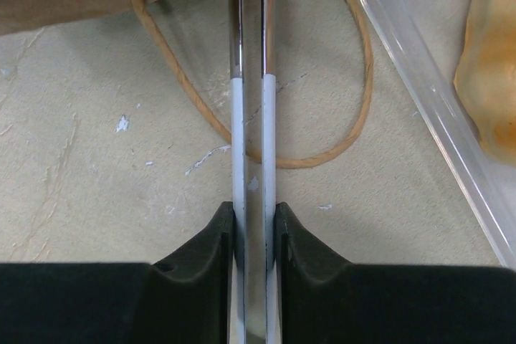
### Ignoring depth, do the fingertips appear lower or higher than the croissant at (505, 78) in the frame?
Lower

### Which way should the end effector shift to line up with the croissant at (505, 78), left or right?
Right

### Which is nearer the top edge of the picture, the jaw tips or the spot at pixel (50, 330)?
The jaw tips

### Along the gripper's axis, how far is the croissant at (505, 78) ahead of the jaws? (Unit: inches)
0.5 inches

